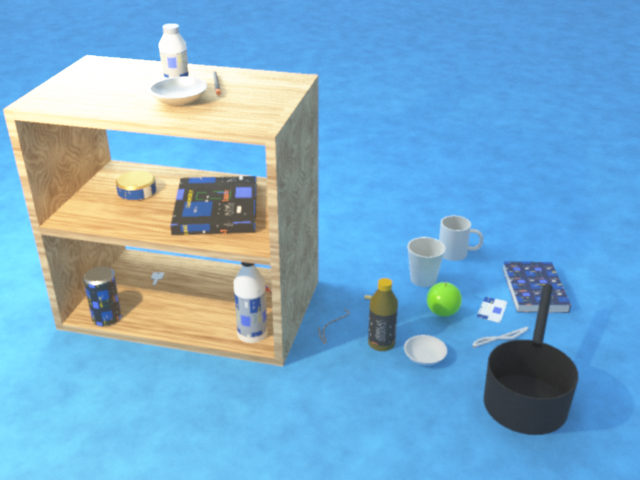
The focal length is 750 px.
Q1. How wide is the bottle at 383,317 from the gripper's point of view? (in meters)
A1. 0.06 meters.

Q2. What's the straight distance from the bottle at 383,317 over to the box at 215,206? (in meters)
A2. 0.42 meters.

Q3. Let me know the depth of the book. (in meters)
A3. 1.78 meters.

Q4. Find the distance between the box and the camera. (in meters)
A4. 1.55 meters.

